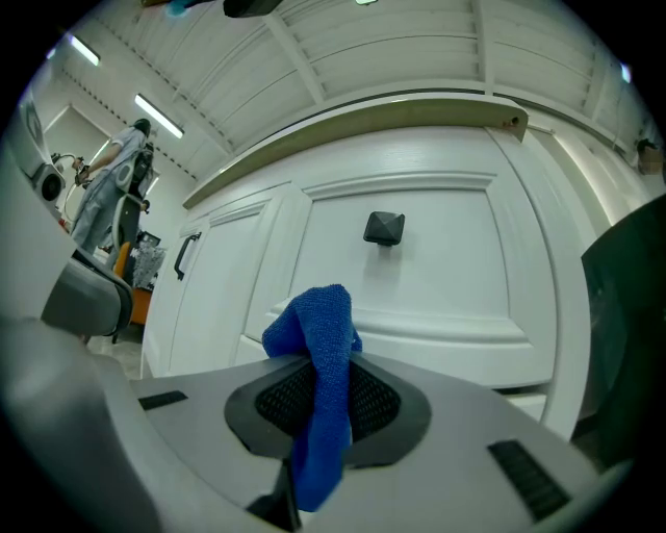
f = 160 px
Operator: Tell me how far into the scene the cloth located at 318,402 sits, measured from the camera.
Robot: 7.7 centimetres
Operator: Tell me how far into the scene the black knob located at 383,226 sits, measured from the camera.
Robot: 11.9 centimetres
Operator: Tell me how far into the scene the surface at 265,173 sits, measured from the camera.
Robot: 27.6 centimetres
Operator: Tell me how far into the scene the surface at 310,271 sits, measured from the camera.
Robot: 15.3 centimetres
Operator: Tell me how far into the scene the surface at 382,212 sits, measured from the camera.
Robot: 12.4 centimetres
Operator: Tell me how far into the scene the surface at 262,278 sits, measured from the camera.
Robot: 16.9 centimetres
